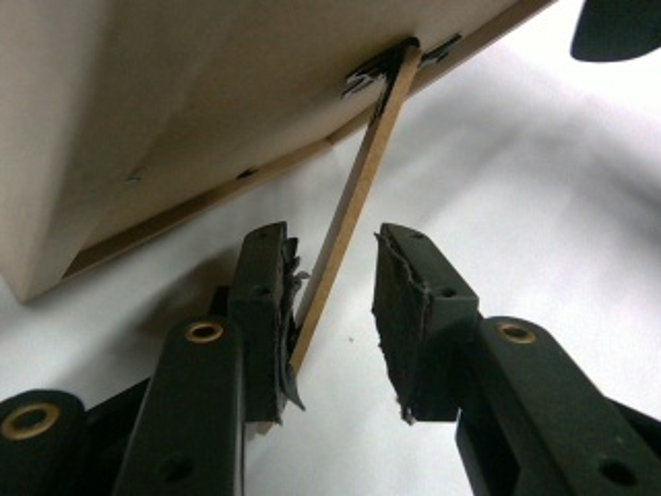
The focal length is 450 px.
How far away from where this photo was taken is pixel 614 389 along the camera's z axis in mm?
171

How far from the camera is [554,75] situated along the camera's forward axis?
30.0 cm

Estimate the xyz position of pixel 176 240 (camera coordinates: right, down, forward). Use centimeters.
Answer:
(-4.6, -0.2, 13.0)

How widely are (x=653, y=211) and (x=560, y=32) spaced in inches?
6.54

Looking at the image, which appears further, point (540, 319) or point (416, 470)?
point (540, 319)

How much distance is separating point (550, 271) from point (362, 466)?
120 millimetres

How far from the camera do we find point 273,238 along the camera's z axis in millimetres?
97

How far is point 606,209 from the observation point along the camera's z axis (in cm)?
23.6

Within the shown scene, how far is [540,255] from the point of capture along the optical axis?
0.639ft

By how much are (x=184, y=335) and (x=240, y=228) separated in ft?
0.255

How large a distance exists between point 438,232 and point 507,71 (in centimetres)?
15.4

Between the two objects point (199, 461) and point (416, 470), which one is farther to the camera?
point (416, 470)

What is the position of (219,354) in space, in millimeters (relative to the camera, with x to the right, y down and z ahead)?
(-16, 15, 64)

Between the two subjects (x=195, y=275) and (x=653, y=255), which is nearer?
(x=195, y=275)

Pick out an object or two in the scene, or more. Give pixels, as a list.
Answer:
- thin brown strut (360, 176)

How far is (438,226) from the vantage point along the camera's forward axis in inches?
7.04

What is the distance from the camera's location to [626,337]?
189 mm

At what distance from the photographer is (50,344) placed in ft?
0.333
